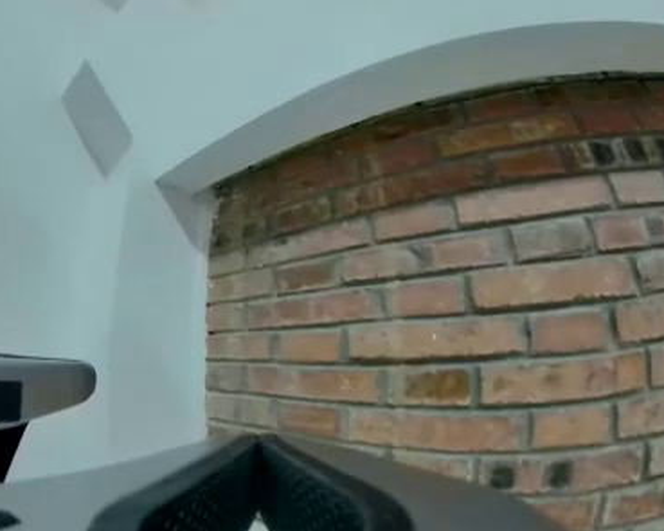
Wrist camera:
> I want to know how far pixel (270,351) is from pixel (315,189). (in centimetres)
around 30.0 centimetres
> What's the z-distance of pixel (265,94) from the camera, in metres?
around 0.387 metres
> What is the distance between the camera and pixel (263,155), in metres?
around 0.477 metres
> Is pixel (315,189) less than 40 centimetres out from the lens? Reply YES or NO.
NO
